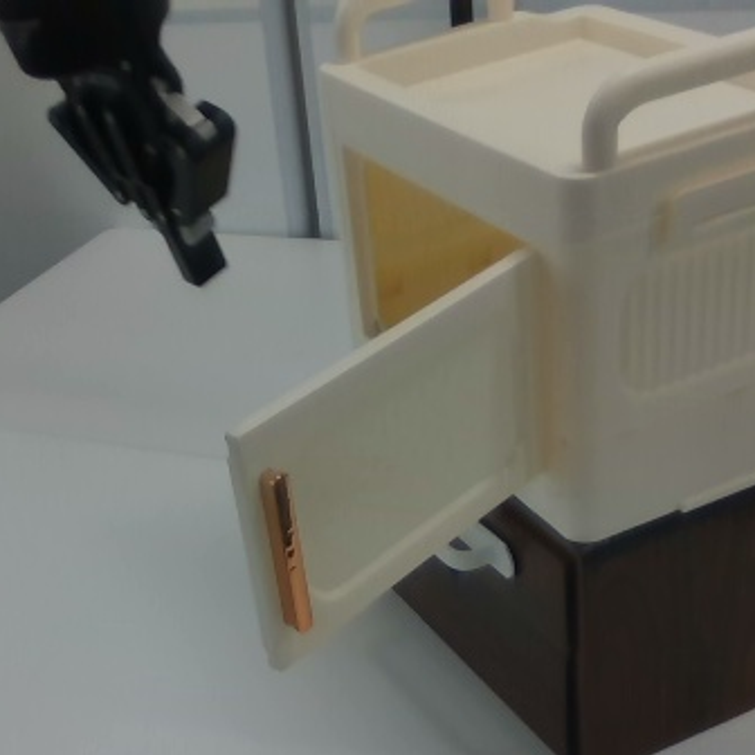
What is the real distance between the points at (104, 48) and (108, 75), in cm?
2.4
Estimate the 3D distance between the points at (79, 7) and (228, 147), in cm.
8.8
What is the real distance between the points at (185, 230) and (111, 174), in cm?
4.4
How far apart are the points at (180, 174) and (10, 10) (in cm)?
9.9
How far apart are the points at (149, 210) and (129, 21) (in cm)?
10.4
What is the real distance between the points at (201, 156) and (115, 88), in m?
0.052
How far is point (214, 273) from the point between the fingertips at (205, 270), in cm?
0.8
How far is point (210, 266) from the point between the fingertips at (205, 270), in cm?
1.8
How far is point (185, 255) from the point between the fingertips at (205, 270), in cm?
2.3
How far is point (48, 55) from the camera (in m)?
0.587
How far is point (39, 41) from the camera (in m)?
0.583
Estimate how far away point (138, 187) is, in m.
0.660
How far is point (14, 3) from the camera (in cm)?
57.3
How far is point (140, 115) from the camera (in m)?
0.610
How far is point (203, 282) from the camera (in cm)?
68.7
